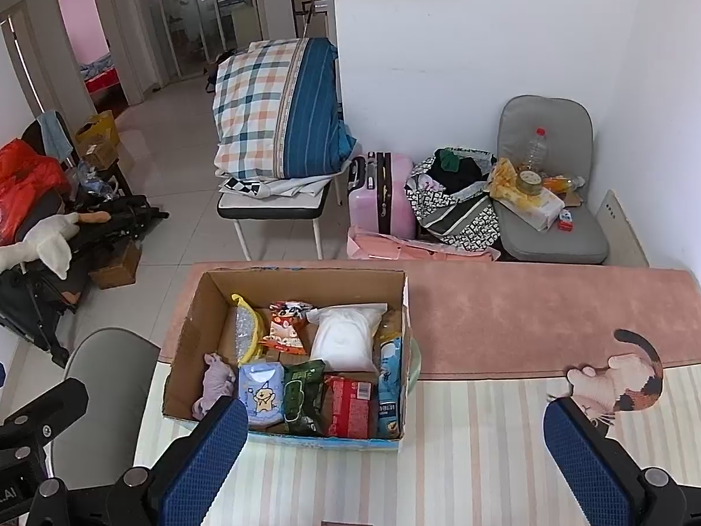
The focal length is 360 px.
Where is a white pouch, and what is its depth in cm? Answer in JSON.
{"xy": [345, 336], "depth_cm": 52.1}
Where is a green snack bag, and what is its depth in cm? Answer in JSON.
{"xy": [305, 396], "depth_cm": 48.0}
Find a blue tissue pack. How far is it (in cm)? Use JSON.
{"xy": [263, 394], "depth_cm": 49.6}
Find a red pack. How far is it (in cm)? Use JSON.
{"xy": [350, 405], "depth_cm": 48.1}
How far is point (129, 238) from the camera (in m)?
1.57
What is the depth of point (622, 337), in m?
0.58
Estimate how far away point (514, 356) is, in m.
0.57
